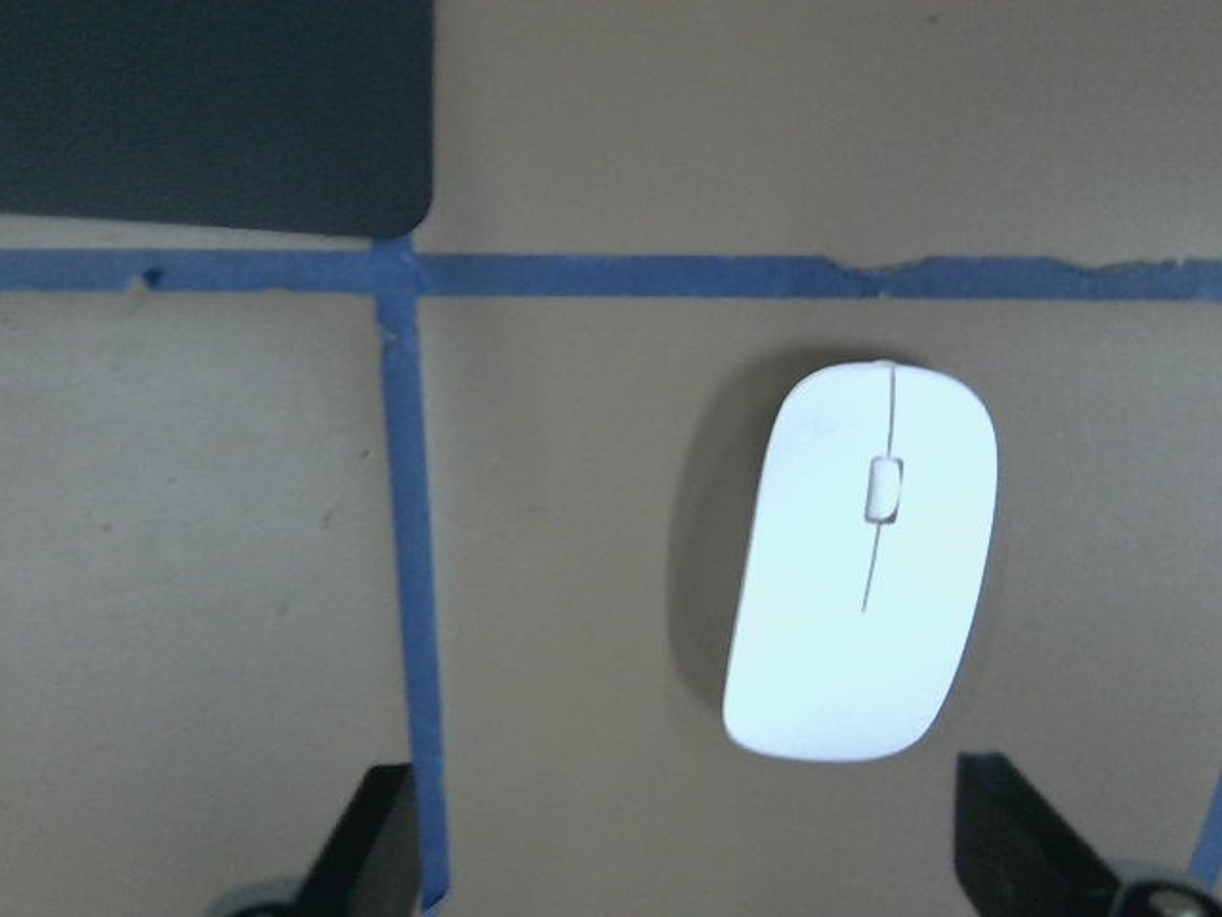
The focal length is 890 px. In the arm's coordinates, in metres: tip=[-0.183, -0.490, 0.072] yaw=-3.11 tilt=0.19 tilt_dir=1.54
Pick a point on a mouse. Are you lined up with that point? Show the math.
Mouse: pixel (875, 501)
Where the gripper would land: (662, 585)
Gap right in the picture: about 0.048 m
Gap up in the picture: about 0.031 m
Picture right, in the arm's axes = (cos(yaw), sin(yaw)) = (cos(-3.11), sin(-3.11)) = (-1.000, -0.032)
Picture up, in the arm's axes = (-sin(yaw), cos(yaw)) = (0.032, -1.000)
Move = gap right * picture right + gap up * picture up = 0.048 * (-1.000, -0.032) + 0.031 * (0.032, -1.000) = (-0.047, -0.033) m
Target = tip + move = (-0.183, -0.490) + (-0.047, -0.033) = (-0.230, -0.523) m
Distance to move = sqrt((-0.047)^2 + (-0.033)^2) = 0.057 m
Lined up (within 0.02 m)? 0.057 >= 0.02, so no
